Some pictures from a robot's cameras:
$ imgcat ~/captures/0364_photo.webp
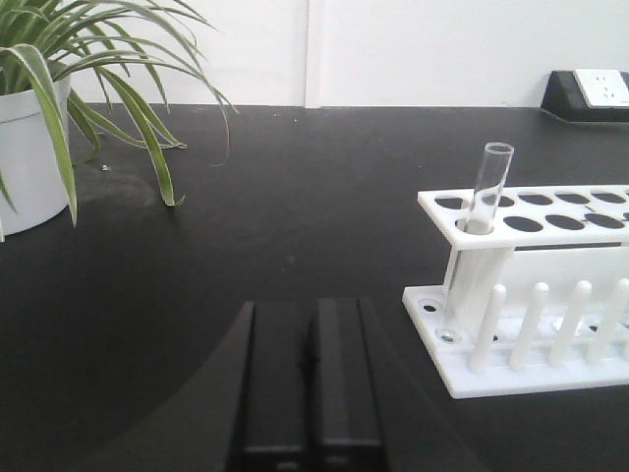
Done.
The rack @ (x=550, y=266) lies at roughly 0.33 meters from the camera.
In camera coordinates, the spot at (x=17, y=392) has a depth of 0.29 meters.
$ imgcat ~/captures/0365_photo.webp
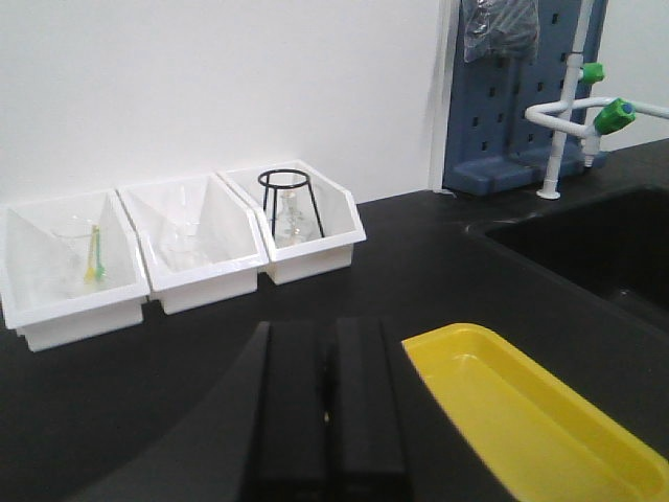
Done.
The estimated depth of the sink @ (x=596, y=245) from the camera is 1.09 meters.
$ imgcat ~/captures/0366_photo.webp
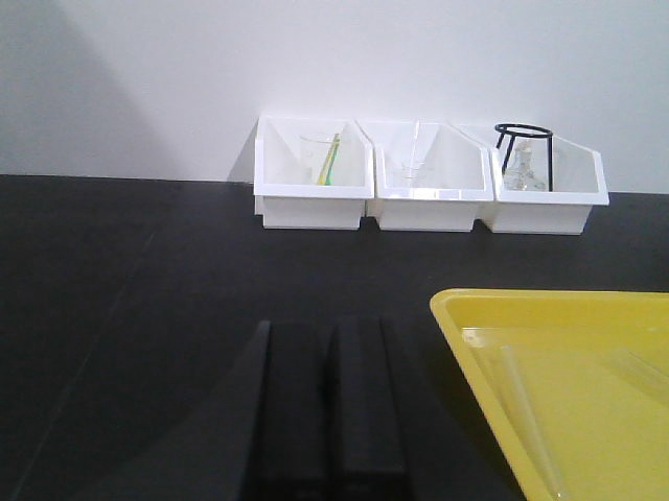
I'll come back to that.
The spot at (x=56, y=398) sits 0.37 meters from the camera.
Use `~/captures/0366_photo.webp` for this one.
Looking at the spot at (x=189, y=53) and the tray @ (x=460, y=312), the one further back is the spot at (x=189, y=53).
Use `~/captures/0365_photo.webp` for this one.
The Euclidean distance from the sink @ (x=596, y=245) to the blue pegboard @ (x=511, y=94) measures 0.36 meters.
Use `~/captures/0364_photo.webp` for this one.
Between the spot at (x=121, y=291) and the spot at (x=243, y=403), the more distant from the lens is the spot at (x=121, y=291).
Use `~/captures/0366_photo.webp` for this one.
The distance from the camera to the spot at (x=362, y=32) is 0.79 meters.
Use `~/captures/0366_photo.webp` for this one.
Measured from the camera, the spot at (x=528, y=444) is 0.35 meters away.
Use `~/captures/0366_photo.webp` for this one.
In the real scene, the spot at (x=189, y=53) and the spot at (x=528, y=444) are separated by 0.68 meters, point to point.
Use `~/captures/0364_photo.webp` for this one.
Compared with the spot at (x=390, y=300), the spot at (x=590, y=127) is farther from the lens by 0.42 meters.
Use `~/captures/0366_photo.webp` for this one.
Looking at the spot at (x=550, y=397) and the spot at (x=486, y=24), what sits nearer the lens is the spot at (x=550, y=397).
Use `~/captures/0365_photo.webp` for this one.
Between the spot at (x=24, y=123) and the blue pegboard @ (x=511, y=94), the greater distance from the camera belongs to the blue pegboard @ (x=511, y=94).
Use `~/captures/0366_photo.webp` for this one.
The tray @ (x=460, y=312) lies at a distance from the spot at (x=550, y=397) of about 0.10 meters.
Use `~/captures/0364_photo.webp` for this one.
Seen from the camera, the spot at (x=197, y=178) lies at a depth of 0.57 meters.
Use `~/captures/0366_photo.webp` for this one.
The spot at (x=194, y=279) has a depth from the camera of 0.54 meters.
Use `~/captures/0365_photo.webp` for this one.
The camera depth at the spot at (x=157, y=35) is 0.73 meters.
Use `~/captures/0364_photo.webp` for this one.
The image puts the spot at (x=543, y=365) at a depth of 0.33 meters.
